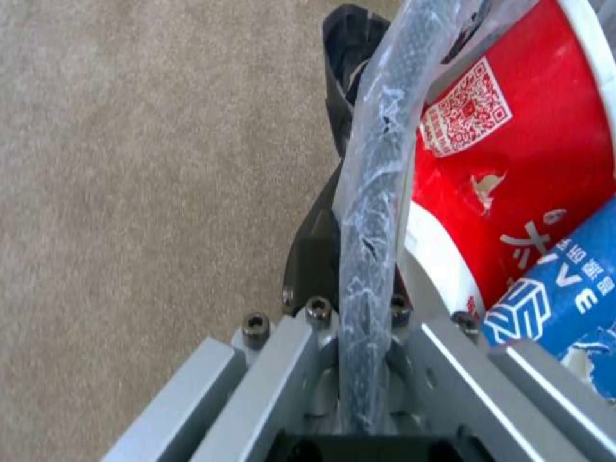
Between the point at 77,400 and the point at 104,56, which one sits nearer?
the point at 77,400

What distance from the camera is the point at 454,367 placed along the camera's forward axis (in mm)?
75

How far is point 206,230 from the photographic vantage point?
16.24 inches

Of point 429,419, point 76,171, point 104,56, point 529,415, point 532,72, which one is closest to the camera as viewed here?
point 529,415

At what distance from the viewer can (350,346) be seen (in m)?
0.093

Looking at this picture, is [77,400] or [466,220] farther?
[77,400]

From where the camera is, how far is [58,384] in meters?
0.343

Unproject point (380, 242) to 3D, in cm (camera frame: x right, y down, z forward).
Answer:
(2.1, 0.2, 9.1)

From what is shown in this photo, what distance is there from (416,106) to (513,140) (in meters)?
0.094

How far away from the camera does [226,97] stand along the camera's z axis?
0.472m

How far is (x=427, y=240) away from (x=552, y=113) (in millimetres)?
73

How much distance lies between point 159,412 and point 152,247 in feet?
1.218

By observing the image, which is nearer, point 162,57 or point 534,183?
point 534,183

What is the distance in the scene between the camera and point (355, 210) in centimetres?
9.2

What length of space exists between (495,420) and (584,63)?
0.134 metres

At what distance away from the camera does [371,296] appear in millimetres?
92

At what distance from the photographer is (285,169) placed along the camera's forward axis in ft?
1.476

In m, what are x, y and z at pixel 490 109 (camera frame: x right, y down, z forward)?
(0.090, -0.046, 0.154)

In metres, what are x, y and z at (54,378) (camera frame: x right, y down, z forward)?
(-0.281, 0.121, 0.345)

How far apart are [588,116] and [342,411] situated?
5.68 inches

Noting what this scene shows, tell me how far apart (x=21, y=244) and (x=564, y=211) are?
528mm

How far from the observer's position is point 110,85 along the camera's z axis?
0.454 m

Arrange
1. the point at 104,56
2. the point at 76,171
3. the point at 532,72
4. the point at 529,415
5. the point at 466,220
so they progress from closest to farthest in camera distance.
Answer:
the point at 529,415, the point at 532,72, the point at 466,220, the point at 76,171, the point at 104,56
